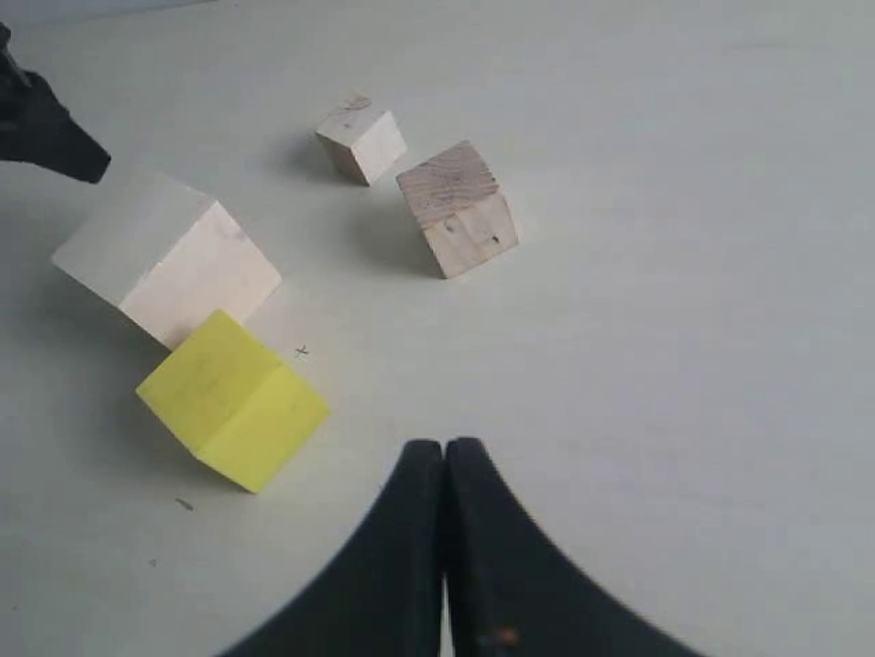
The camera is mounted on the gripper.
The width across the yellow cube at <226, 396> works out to 82 mm.
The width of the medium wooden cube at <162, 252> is 93 mm.
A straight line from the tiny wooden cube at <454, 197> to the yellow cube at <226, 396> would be 159 mm long.
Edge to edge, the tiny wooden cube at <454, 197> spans 46 mm.
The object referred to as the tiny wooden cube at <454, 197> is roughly 66 mm long.
